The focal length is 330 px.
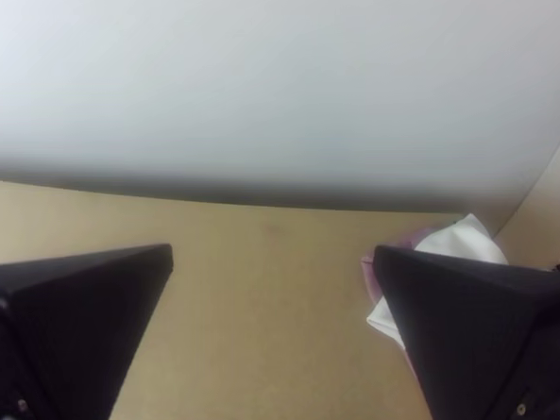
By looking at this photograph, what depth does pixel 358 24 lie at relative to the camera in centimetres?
37.0

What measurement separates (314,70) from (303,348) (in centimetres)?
36.9

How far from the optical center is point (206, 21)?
0.371 m

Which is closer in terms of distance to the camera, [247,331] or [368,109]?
[247,331]

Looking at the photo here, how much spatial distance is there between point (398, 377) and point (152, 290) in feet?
1.135

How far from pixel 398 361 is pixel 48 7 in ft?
2.290

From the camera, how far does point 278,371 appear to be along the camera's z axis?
337 millimetres

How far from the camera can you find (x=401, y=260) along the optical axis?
0.301 feet

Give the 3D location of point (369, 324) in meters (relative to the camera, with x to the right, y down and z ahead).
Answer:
(0.110, 0.144, 0.375)

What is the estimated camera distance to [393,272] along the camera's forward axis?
97mm

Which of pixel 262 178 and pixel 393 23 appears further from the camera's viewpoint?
pixel 262 178

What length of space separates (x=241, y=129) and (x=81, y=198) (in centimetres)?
29.5

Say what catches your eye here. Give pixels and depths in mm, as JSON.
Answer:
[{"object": "white cloth", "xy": [464, 241], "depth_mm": 367}]

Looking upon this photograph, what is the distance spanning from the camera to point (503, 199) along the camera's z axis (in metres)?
0.653

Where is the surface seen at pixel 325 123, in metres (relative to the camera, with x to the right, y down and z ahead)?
(0.072, -0.137, 0.499)

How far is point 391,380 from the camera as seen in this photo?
1.079 feet

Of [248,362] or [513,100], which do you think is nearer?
[248,362]

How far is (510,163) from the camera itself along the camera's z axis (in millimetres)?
561
